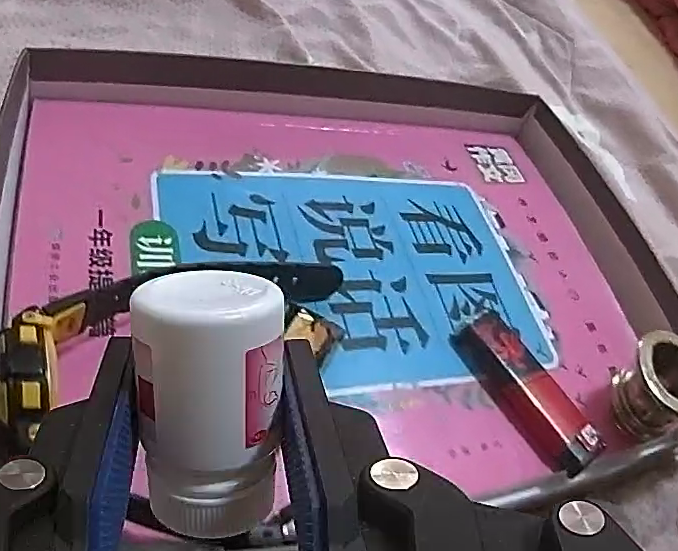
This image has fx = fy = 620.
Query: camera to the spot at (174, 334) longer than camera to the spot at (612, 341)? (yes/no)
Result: No
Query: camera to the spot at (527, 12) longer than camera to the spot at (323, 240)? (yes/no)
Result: Yes
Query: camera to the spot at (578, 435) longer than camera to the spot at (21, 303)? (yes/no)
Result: Yes
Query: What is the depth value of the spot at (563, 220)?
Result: Roughly 0.334 metres from the viewpoint.
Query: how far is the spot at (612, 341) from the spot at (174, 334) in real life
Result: Approximately 0.252 metres.
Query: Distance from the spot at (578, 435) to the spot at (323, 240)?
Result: I get 0.137 metres.
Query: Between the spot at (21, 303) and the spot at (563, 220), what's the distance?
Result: Best guess: 0.278 metres.
